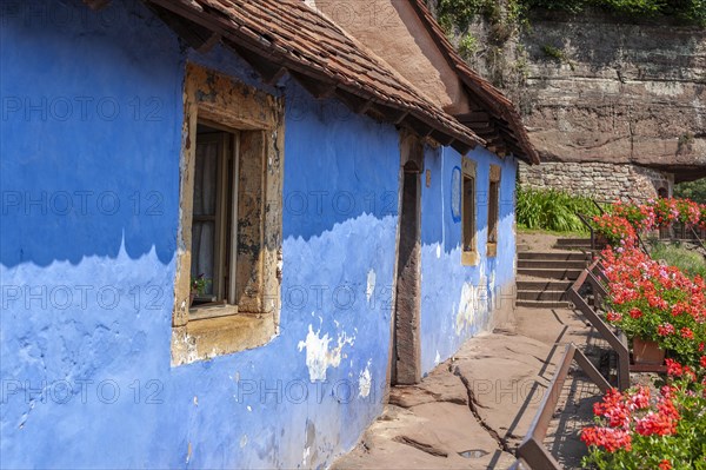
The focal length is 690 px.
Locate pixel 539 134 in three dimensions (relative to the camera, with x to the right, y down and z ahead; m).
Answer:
(5.83, -3.13, 21.70)

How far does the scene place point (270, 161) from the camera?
446cm

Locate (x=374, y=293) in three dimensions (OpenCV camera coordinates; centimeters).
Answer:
(20, 54, 635)

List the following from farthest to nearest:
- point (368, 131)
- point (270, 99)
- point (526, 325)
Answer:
point (526, 325), point (368, 131), point (270, 99)

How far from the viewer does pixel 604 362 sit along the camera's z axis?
820cm

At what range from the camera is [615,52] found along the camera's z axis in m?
21.8

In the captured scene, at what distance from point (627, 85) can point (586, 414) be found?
17.7 metres

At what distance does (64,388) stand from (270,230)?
1861 mm

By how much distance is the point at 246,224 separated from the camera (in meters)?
4.44

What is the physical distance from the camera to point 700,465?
10.3 ft

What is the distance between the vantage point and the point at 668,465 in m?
3.08

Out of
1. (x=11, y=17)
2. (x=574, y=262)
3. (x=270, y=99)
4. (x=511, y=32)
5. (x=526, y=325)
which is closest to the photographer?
(x=11, y=17)

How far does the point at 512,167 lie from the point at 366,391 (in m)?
8.36

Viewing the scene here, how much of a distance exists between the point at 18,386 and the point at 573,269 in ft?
43.8

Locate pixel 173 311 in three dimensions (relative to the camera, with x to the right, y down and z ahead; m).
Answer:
(-0.92, 0.39, 3.55)

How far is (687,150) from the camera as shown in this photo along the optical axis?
21.5m

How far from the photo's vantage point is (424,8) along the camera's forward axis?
27.0ft

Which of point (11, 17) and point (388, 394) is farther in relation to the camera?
point (388, 394)

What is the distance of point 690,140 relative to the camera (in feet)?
70.6

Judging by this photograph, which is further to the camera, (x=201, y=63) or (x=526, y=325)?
(x=526, y=325)

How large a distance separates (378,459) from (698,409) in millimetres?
2528

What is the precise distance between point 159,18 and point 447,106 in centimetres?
540

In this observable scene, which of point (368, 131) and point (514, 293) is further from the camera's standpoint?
point (514, 293)
